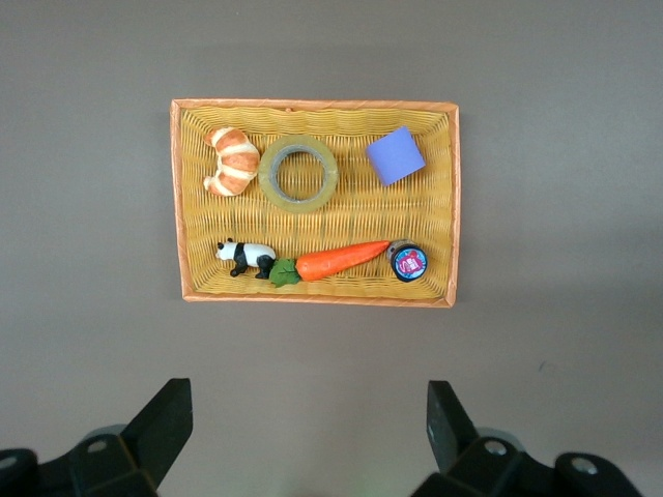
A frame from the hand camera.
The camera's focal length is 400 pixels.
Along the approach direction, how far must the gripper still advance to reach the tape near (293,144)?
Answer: The tape near (293,144) is 41.0 cm ahead.
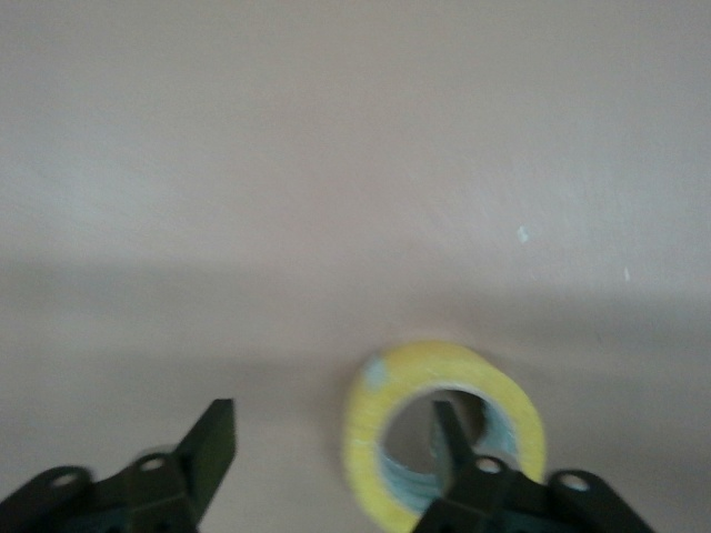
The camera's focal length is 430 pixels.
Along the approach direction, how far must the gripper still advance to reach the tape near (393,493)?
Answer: The tape near (393,493) is 6.8 cm ahead.
